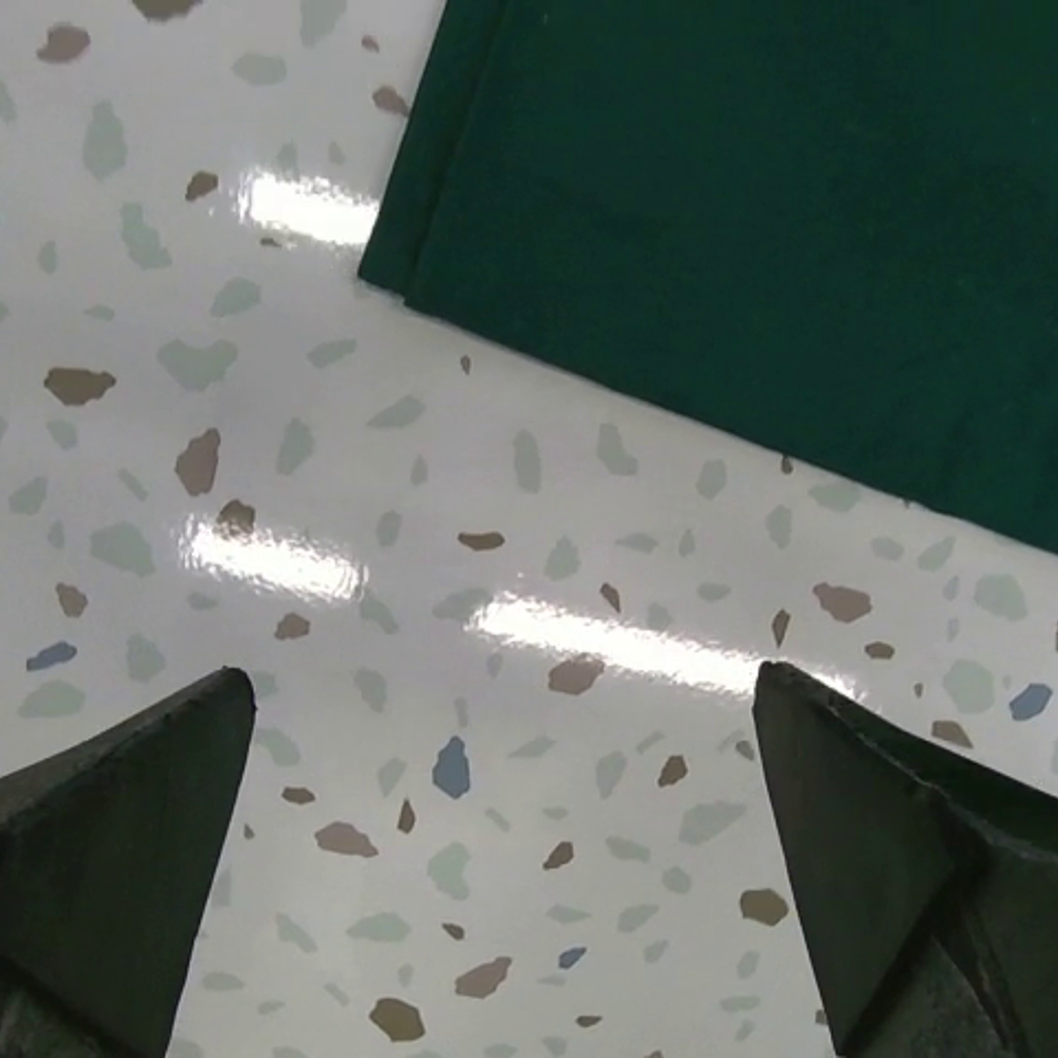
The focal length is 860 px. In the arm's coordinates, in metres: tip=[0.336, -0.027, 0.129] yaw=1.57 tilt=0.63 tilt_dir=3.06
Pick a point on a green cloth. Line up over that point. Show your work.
Green cloth: pixel (918, 247)
Spot straight below the gripper: (496, 531)
Gap right in the picture ≈ 0.127 m
Gap up in the picture ≈ 0.087 m
Picture right, in the arm's axes = (cos(yaw), sin(yaw)) = (cos(1.57), sin(1.57)) = (0.001, 1.000)
Picture up, in the arm's axes = (-sin(yaw), cos(yaw)) = (-1.000, 0.001)
Move = gap right × picture right + gap up × picture up = 0.127 × (0.001, 1.000) + 0.087 × (-1.000, 0.001) = (-0.087, 0.127) m
Goal = tip + move = (0.336, -0.027) + (-0.087, 0.127) = (0.249, 0.100) m
Length of the move = √((-0.087)² + 0.127²) = 0.154 m
Lined up before moving (within 0.02 m)? 0.154 ≥ 0.02, so no
